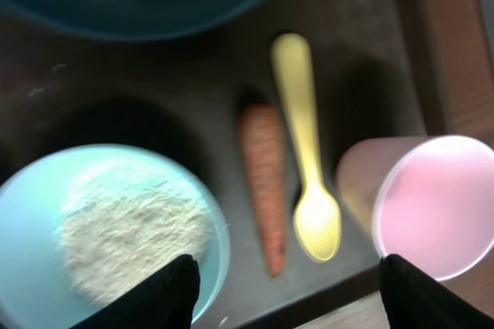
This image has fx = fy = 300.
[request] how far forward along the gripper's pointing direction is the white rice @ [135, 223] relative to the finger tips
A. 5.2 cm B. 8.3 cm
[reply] B
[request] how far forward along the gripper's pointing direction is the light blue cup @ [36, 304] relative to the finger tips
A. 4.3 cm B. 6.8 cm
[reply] A
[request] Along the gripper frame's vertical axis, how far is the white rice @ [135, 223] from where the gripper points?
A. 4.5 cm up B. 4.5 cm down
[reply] B
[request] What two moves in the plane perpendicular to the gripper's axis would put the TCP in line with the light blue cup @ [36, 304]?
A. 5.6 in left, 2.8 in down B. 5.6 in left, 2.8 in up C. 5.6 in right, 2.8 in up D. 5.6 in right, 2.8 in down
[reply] A
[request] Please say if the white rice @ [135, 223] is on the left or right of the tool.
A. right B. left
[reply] B
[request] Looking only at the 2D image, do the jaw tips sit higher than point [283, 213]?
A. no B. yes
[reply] A
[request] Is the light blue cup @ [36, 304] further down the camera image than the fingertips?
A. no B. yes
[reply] B
